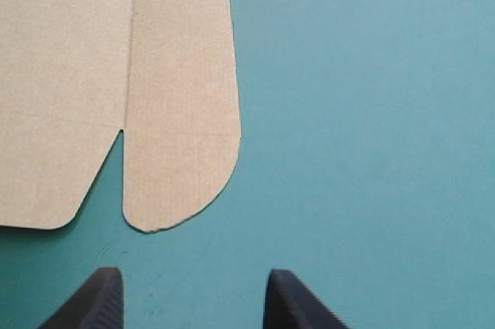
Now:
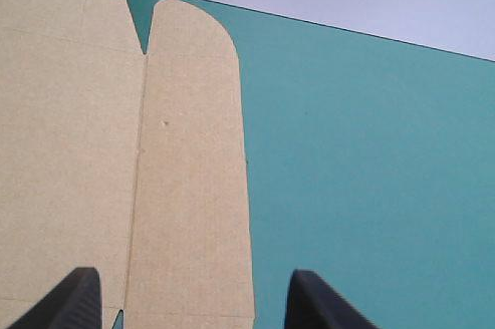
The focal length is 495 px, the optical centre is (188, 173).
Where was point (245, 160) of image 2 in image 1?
[231, 22]
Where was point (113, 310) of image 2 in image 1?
[114, 129]
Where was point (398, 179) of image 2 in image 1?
[368, 38]
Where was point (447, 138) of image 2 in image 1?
[412, 10]
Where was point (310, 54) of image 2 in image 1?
out of view
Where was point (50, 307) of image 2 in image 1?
on the gripper
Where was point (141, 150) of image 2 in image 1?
[135, 12]
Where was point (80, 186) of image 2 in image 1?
[81, 34]
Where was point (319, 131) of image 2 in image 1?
[298, 2]
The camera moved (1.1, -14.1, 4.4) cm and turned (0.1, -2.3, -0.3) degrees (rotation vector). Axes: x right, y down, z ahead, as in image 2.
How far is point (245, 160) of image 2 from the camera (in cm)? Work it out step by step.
Match in image 1: (231, 22)
Lens distortion: small
Without the rotation = (231, 22) rotated by (-0.1, 2.3, 0.3) degrees = (252, 23)
Parallax in y = 23 - 160 = -137 px
Pixels from centre = 23 - 173 = -150 px
Depth = (focal length × move down - pixels from centre × move ahead) / parallax = (495 × (-14.1) - (-150) × 4.4) / (-137) = (-6979.5 - (-660)) / (-137) = -6319.5 / (-137) = 46.1 cm
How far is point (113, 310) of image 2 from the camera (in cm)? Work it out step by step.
Match in image 1: (114, 129)
Lens distortion: small
Without the rotation = (114, 129) rotated by (-0.1, 2.3, 0.3) degrees = (134, 130)
Parallax in y = 130 - 310 = -180 px
Pixels from centre = 130 - 173 = -43 px
Depth = (focal length × move down - pixels from centre × move ahead) / parallax = (495 × (-14.1) - (-43) × 4.4) / (-180) = (-6979.5 - (-189.2)) / (-180) = -6790.3 / (-180) = 37.7 cm
